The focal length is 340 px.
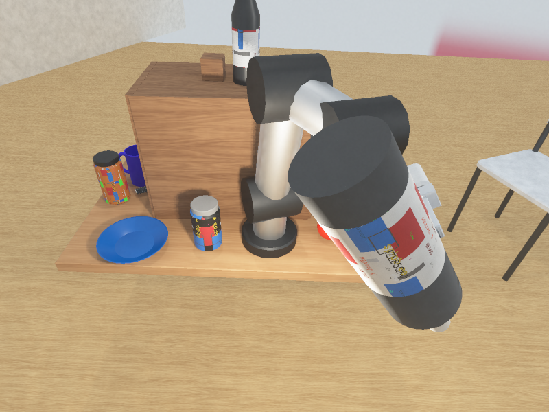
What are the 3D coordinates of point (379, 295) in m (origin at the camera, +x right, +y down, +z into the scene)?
(0.108, 0.092, 0.353)

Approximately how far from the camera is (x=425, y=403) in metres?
1.249

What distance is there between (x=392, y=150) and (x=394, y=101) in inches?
12.17

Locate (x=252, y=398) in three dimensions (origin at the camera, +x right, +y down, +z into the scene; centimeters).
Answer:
(-8.0, 69.3, 123.7)

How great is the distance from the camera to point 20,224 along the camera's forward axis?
1.895 meters

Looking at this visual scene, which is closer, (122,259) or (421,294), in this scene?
(421,294)

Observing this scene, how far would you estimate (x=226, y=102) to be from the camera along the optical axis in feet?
2.369

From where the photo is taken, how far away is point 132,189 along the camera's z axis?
1.010 metres

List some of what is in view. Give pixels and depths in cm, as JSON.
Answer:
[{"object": "jar", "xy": [206, 222], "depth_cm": 76.5}, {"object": "bottle", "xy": [377, 219], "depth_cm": 25.9}, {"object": "block", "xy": [213, 66], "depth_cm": 77.3}]

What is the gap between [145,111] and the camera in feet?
2.385

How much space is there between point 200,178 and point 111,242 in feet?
0.863

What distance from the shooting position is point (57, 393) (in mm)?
1225

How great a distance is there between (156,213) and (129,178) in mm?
230

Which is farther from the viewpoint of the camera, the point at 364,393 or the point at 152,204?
the point at 364,393

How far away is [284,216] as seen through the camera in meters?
0.783

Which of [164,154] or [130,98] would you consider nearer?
[130,98]

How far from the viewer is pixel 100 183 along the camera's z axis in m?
0.908

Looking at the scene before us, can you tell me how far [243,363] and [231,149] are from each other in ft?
3.023
